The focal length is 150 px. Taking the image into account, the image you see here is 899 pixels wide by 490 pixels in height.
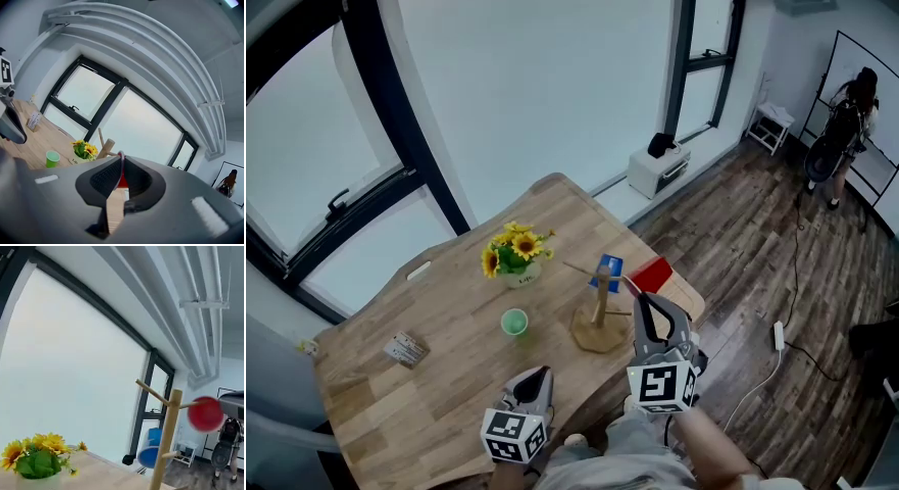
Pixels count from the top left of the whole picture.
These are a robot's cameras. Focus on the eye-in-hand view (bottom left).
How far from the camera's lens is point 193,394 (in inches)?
124.38

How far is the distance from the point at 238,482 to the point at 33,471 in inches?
127.35

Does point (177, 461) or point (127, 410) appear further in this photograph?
point (177, 461)

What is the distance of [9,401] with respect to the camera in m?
0.825

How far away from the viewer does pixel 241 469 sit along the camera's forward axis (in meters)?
2.136

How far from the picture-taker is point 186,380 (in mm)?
2637

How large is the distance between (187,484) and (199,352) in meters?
2.047

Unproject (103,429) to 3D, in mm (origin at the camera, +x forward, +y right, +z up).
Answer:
(1454, -201, -590)

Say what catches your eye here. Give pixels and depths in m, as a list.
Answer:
- tree [164, 446]: 0.241 m
- red cup [205, 413]: 0.243 m

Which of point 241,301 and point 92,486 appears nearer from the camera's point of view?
point 92,486

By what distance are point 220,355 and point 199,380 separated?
1202mm

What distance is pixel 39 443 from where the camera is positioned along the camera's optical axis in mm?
353

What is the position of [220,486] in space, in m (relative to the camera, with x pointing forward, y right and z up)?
(1.628, 1.545, -1.773)

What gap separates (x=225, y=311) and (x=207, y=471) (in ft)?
10.692

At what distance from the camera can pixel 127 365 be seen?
68.83 inches

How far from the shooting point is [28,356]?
93.0cm

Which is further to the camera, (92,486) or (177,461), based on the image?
(177,461)

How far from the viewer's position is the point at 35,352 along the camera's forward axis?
0.966 meters
